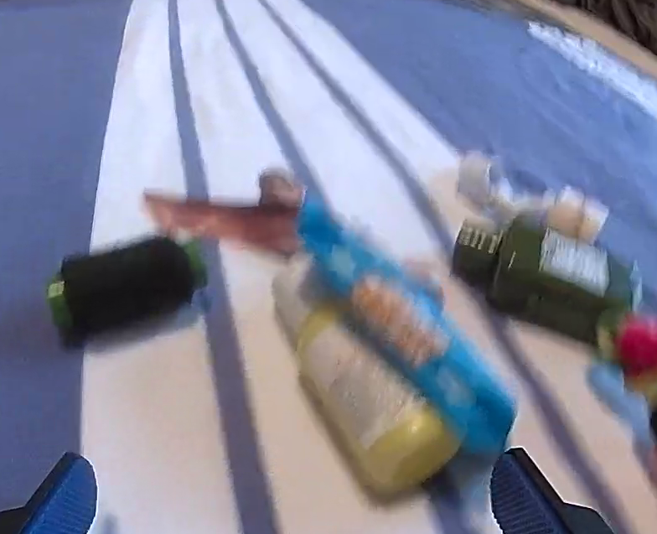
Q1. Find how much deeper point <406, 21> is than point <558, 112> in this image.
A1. Point <406, 21> is farther by 14.8 centimeters.

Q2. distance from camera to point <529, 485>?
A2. Looks like 9.2 centimeters.

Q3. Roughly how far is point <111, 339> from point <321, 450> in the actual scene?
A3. About 7.8 centimeters apart.

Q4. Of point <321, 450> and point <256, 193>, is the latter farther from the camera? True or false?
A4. True

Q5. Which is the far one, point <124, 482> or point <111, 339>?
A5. Point <111, 339> sits farther back.

